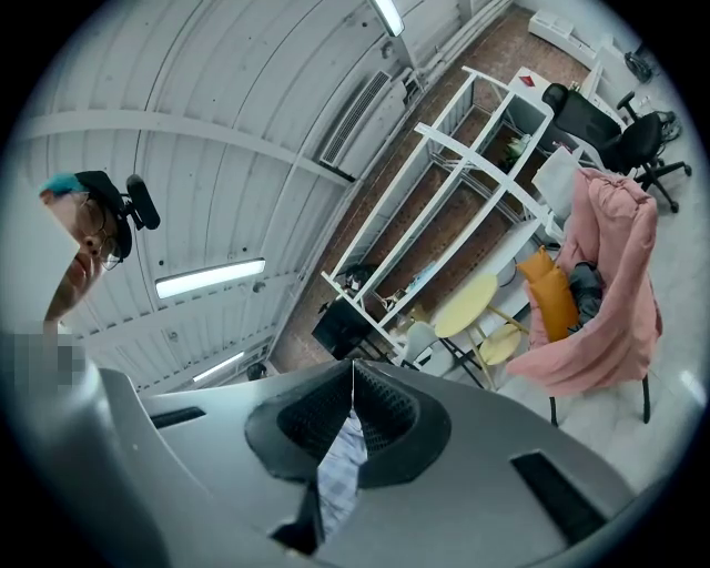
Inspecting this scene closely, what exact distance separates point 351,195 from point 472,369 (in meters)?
2.633

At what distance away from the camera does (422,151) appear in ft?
4.409

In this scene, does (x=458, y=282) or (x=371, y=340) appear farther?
(x=371, y=340)

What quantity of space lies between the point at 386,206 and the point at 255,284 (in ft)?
6.252

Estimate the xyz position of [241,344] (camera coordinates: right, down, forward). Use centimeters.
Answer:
(-271.2, 151.5, 341.9)

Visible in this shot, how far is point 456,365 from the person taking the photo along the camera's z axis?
5.440 feet

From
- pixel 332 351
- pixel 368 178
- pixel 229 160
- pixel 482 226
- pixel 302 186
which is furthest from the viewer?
pixel 332 351

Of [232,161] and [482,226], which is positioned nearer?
[232,161]

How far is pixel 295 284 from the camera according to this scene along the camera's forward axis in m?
3.204

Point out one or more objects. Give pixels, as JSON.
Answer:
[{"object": "armchair", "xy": [605, 277]}]

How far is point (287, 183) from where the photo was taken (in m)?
1.539

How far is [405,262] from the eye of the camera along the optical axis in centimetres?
223.4

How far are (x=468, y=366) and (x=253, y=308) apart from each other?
3.600 metres

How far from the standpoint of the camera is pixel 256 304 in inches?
118.90

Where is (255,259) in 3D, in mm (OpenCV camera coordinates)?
(-1150, -255, 1772)

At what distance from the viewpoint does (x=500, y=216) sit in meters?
1.538

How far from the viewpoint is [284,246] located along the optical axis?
2536mm

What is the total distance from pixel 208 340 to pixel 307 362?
2298 mm
